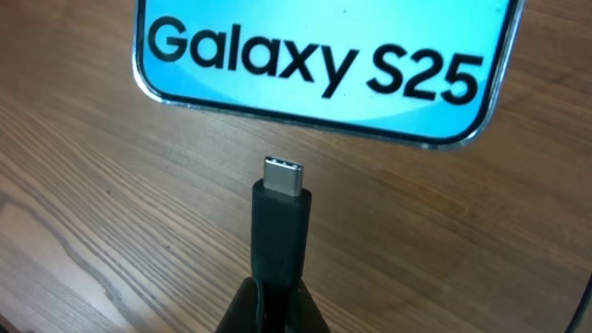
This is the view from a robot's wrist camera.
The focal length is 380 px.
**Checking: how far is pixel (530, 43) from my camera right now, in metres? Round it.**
Its depth is about 0.38 metres.

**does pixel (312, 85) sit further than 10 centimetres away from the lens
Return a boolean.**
False

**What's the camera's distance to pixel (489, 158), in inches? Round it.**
14 inches, roughly.

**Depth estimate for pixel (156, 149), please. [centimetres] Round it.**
I'd say 43 centimetres.

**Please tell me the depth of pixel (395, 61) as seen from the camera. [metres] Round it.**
About 0.06 metres from the camera.

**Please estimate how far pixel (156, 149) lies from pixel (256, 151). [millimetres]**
approx 121 millimetres

